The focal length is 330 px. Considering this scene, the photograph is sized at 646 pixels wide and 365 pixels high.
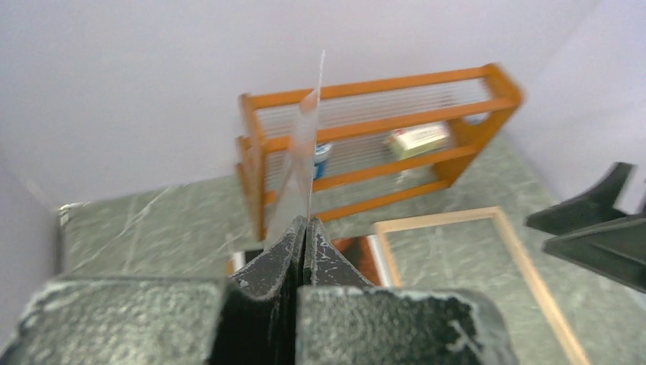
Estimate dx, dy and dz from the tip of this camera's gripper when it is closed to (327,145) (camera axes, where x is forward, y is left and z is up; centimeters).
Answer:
(40.0, -1.6, 8.2)

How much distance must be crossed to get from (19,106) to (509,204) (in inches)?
39.67

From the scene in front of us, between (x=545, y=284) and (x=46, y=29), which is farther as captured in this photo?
(x=545, y=284)

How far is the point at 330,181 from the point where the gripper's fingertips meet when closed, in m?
0.444

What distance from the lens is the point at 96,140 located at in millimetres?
559

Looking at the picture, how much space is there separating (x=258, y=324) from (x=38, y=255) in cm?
69.0

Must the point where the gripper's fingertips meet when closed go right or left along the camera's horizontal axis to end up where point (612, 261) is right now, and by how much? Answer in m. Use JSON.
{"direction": "right", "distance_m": 0.261}

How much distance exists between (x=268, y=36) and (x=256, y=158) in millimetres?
207

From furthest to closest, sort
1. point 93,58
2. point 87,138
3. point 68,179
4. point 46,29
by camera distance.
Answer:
point 68,179, point 87,138, point 93,58, point 46,29

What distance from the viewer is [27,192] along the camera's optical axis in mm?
568

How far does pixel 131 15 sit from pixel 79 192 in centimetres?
39.3

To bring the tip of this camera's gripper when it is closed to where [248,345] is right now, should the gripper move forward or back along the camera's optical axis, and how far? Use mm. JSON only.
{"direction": "back", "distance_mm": 103}

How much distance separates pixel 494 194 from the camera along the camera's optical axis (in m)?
0.854

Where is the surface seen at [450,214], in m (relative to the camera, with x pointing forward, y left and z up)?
(0.792, -0.310, -0.073)

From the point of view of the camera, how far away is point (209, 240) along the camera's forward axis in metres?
0.660

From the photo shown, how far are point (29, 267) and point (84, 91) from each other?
29.1 cm

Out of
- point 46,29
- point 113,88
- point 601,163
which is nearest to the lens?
point 46,29

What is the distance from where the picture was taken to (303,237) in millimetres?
115

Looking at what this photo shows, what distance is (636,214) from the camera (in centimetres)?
28.1

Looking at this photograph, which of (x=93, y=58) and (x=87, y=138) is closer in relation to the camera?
(x=93, y=58)

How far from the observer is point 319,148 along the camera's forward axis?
0.540 m

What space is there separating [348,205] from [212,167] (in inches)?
12.21

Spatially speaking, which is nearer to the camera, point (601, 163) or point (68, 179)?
point (68, 179)

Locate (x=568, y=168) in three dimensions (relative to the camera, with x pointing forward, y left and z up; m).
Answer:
(0.865, -0.656, 0.043)

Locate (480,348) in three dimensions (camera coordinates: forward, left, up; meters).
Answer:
(0.031, -0.015, -0.015)

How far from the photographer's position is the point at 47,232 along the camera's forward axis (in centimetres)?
59.7

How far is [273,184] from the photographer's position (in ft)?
1.970
